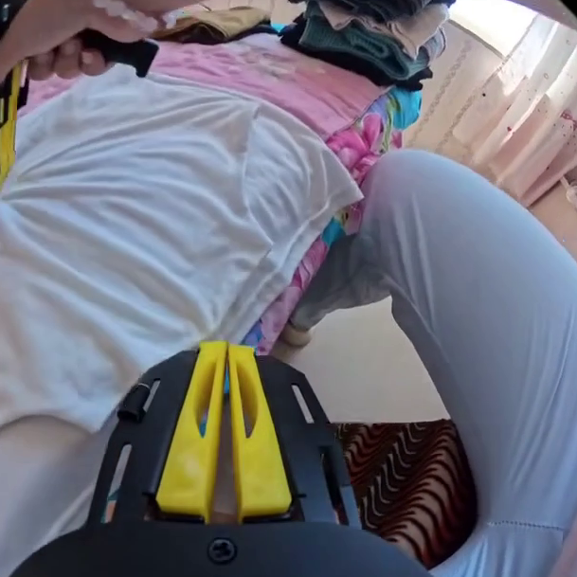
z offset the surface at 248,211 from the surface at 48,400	113 millimetres
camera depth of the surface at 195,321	196 millimetres
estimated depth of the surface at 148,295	171 millimetres
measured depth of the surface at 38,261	141 millimetres
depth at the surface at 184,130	240 millimetres
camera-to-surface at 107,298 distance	153 millimetres
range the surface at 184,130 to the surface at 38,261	187 millimetres
